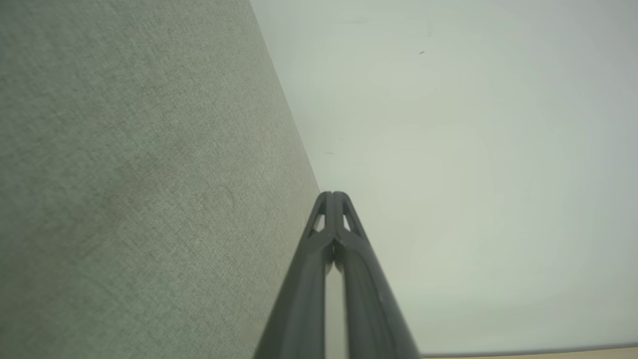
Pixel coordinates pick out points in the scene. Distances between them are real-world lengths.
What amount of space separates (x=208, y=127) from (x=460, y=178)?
0.620 m

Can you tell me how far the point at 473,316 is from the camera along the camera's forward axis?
0.837 m

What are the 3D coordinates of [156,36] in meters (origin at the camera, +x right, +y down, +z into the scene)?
(-0.110, -0.097, 0.169)

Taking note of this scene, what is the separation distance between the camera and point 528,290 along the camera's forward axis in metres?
0.751

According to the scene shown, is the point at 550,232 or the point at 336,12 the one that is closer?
the point at 336,12

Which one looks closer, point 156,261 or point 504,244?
point 156,261

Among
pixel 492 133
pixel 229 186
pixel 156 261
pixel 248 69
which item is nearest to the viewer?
pixel 156 261

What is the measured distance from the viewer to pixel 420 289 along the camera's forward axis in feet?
2.804

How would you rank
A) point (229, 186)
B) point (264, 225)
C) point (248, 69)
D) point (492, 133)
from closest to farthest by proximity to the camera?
point (229, 186), point (264, 225), point (248, 69), point (492, 133)

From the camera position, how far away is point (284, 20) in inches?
19.57

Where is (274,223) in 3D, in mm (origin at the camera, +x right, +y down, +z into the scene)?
(-50, 49, 278)

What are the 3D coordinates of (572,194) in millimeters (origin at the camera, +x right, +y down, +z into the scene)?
(613, 35, 561)

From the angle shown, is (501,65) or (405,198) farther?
(405,198)

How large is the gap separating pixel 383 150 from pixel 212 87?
0.480 meters

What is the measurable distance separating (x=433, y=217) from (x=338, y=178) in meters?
0.303

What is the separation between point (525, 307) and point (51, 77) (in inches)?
46.80

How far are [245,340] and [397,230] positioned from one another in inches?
25.05

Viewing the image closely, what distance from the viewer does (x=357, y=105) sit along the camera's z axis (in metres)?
0.572

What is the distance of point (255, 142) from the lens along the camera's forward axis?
0.274m

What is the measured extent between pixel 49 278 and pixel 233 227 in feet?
0.393

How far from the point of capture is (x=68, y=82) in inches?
4.49

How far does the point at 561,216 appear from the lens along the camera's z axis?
597 millimetres

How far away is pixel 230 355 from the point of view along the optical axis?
18.3 cm
